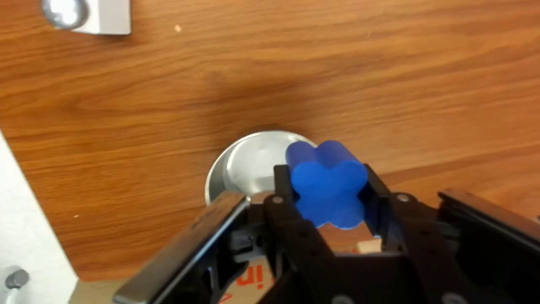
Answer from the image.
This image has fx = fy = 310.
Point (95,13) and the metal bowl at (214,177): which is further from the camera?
The metal bowl at (214,177), it's more distant.
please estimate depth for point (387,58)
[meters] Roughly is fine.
Approximately 0.29 m.
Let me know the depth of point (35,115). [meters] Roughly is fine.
0.29 m.
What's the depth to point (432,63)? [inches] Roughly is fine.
Maybe 12 in.
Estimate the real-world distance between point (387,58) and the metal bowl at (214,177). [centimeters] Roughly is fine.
I'd say 20 cm.
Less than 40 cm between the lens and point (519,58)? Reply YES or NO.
YES.
